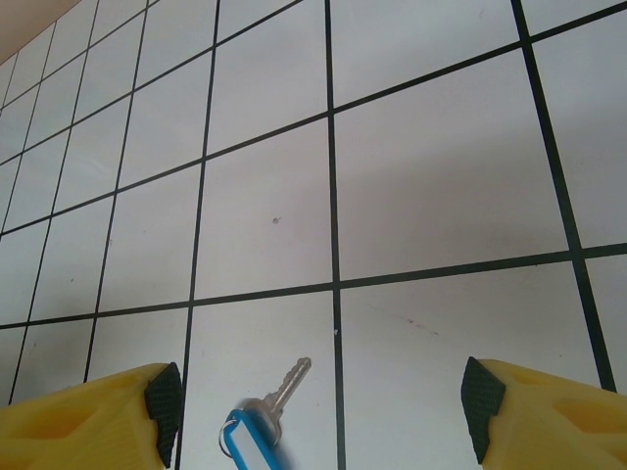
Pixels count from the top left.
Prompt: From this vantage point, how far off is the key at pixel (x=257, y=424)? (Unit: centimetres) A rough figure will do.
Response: about 18 centimetres

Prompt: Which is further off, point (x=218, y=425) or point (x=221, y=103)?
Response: point (x=221, y=103)

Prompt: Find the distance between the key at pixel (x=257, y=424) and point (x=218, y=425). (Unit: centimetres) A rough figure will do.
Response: about 3 centimetres

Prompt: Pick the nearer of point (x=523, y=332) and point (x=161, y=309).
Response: point (x=523, y=332)

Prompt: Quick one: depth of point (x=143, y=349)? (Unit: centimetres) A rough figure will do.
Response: about 25 centimetres

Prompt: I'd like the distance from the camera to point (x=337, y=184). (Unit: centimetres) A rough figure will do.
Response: about 20 centimetres

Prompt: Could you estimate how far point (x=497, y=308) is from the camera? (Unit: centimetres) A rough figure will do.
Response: about 15 centimetres

